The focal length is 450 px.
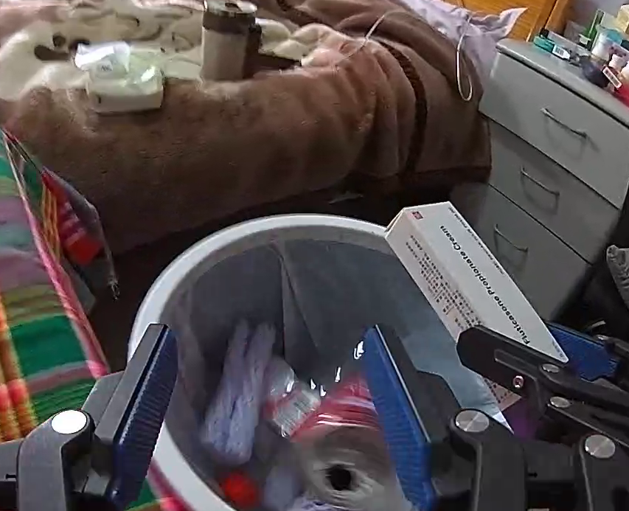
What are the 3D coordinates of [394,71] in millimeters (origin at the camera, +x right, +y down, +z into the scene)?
(151, -330, 771)

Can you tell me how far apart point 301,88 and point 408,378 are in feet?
2.071

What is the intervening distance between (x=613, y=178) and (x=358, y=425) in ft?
2.343

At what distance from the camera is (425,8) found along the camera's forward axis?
2.978ft

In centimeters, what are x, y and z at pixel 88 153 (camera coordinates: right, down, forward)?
(-26.7, -11.9, 48.1)

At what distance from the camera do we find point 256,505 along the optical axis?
281mm

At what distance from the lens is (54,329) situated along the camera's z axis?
21.3cm

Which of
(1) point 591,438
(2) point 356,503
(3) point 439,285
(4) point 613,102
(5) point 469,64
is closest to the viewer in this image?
(1) point 591,438

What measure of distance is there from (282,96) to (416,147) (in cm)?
31.9

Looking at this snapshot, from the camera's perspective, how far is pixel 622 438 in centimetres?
9.9

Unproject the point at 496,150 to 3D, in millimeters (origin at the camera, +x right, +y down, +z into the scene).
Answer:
(386, -213, 883)

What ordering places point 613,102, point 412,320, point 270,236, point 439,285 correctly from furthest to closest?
point 613,102 > point 412,320 > point 270,236 > point 439,285

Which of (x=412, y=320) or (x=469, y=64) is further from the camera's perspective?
(x=469, y=64)

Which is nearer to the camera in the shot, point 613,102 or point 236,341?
point 236,341

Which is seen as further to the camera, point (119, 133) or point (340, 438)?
point (119, 133)

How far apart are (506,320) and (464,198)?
85.6cm

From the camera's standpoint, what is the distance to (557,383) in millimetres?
131

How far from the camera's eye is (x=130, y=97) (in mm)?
513

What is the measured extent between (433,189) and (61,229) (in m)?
0.752

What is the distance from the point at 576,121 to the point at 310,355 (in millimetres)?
674

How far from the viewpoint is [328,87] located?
684mm

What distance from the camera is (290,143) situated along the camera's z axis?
63.7 cm

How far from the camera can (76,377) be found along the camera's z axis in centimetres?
19.6
